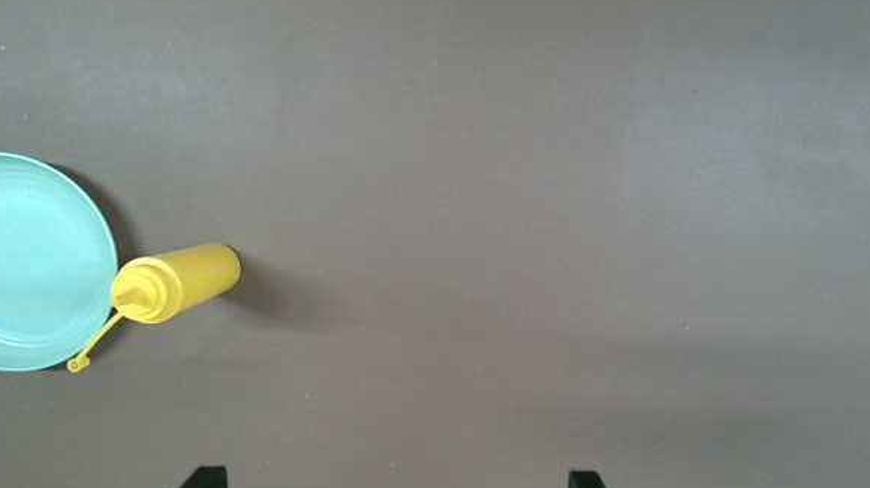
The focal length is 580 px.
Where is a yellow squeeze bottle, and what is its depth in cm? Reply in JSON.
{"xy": [159, 285], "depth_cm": 40.4}
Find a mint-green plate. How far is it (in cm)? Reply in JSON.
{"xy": [36, 243], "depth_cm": 53.5}
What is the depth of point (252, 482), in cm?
57.2
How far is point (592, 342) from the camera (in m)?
0.55
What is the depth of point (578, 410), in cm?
56.4
